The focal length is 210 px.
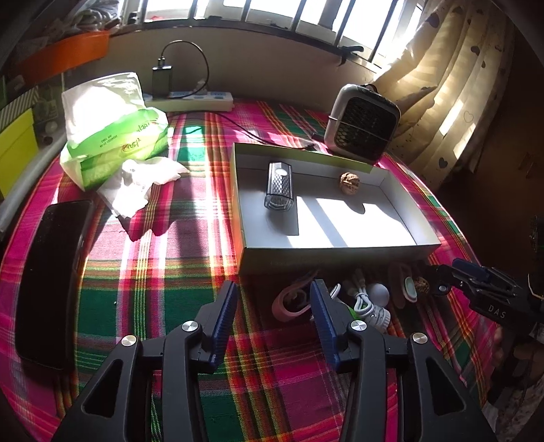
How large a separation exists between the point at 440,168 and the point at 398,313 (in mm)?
893

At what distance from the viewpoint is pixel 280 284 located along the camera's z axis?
0.161 m

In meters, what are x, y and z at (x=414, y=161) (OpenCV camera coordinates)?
(0.598, -0.260, 0.724)

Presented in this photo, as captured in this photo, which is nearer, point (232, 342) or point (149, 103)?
point (232, 342)

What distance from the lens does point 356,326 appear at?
73 mm

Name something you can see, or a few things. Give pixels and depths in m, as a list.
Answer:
- remote (279,185): 0.206 m
- plaid cloth (135,272): 0.135 m
- tray (328,253): 0.154 m
- walnut (349,178): 0.251 m
- charger (362,299): 0.138 m

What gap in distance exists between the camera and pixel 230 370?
0.108m

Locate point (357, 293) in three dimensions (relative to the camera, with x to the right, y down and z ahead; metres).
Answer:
(0.065, 0.055, 0.146)

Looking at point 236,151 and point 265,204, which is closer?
point 265,204

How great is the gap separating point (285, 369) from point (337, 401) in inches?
1.89

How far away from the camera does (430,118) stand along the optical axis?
56.8cm

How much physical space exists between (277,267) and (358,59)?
2.244ft

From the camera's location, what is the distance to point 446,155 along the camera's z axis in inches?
25.84

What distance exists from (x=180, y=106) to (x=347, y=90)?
305mm

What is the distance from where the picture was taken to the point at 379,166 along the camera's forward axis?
0.384 m

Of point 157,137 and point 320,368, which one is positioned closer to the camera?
point 320,368

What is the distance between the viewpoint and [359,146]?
327 mm

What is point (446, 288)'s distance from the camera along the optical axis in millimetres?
174
